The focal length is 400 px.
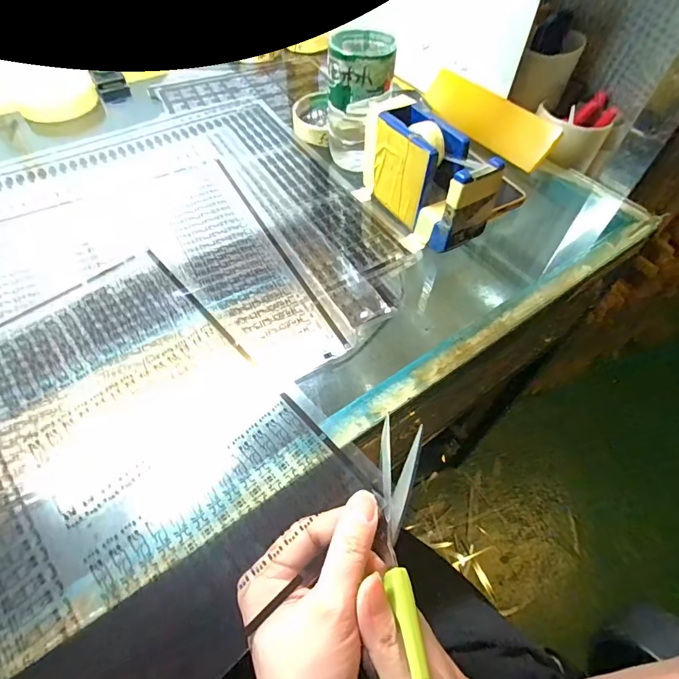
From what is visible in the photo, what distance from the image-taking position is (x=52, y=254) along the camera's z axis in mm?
355

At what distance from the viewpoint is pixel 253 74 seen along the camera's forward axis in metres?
0.59

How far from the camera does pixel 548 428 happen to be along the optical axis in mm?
1081

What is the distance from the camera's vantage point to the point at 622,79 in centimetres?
45.3

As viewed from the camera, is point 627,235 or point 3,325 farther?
point 627,235

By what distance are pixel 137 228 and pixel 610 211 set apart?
0.50m

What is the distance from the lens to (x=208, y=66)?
60.0 cm

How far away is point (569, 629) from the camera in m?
0.84

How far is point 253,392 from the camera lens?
10.84 inches

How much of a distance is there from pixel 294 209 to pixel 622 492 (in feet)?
3.51

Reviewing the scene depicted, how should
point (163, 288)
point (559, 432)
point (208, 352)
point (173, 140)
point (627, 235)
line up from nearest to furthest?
1. point (208, 352)
2. point (163, 288)
3. point (627, 235)
4. point (173, 140)
5. point (559, 432)

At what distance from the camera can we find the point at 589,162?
495 mm

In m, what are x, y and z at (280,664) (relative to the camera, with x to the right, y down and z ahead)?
(-0.026, 0.147, 0.179)

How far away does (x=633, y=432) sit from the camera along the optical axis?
3.254 feet

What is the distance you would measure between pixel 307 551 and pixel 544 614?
0.92m

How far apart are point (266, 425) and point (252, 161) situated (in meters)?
0.32

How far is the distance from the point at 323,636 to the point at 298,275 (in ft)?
0.83

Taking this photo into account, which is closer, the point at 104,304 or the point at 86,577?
the point at 86,577

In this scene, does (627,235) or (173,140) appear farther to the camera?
(173,140)

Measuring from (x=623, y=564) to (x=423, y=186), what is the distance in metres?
1.05

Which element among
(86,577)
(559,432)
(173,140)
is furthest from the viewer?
(559,432)

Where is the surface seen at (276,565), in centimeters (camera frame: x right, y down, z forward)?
(-3.4, 12.1, 21.2)

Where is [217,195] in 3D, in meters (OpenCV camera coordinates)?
(-0.126, -0.149, 0.409)
